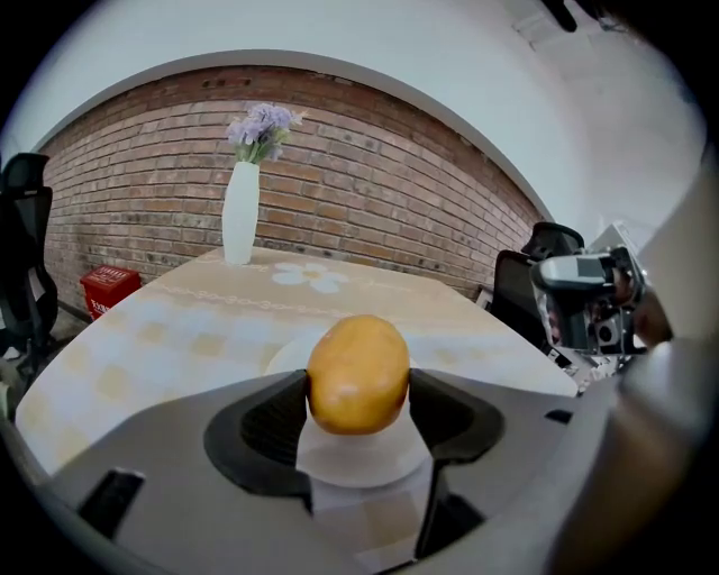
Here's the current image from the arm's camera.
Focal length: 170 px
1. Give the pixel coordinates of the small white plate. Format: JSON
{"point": [296, 350]}
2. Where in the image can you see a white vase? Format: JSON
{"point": [240, 213]}
